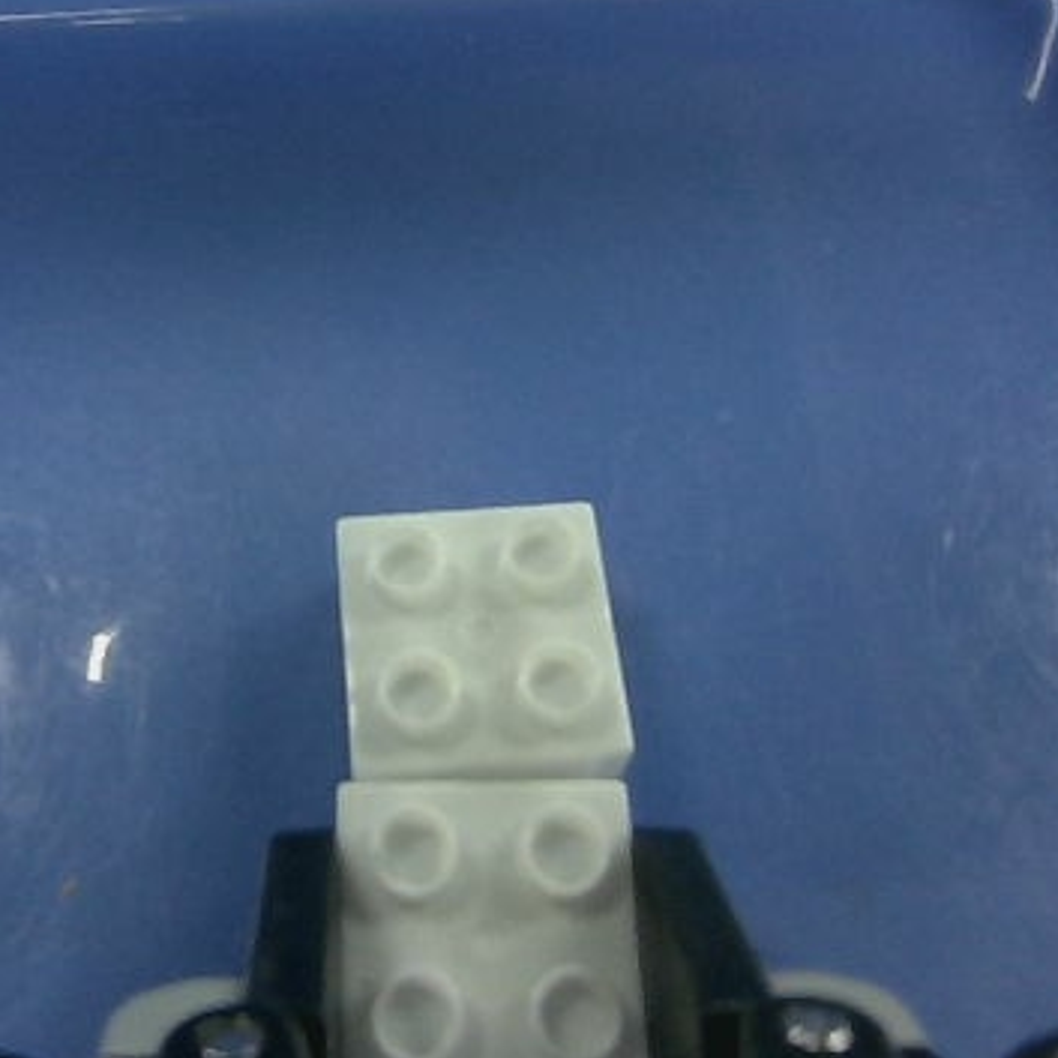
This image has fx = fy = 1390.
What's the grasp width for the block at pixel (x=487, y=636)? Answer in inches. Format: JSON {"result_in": 1.2}
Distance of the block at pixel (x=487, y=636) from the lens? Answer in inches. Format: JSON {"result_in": 6.3}
